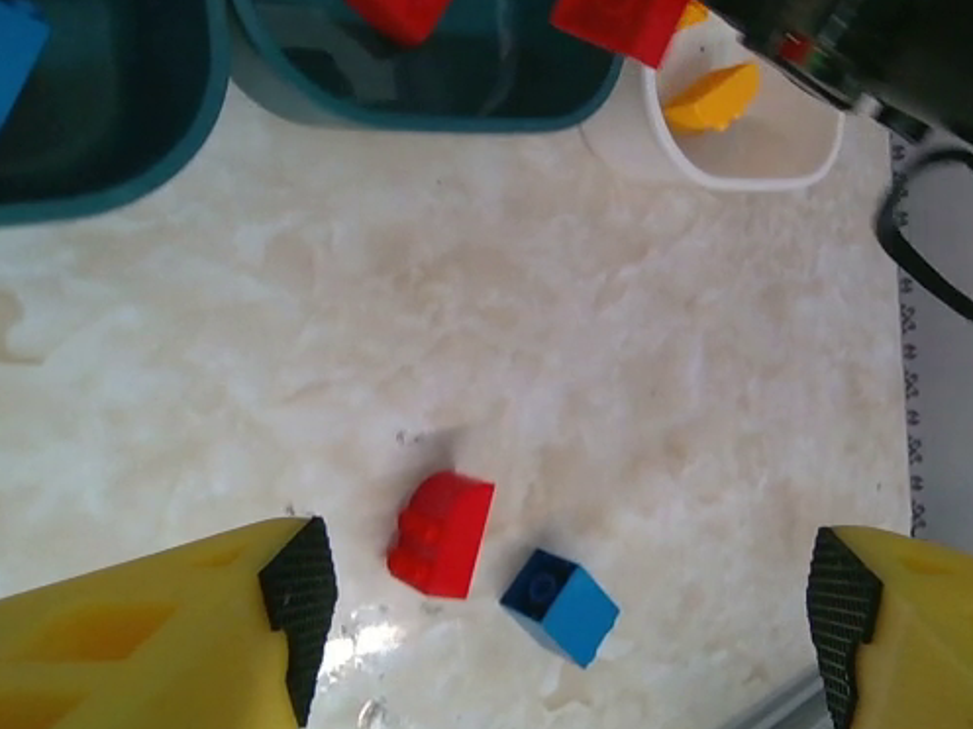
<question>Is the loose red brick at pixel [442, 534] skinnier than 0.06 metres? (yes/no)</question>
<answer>yes</answer>
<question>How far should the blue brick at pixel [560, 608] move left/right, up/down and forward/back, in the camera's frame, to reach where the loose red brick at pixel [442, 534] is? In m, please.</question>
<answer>left by 0.046, up by 0.045, back by 0.035</answer>
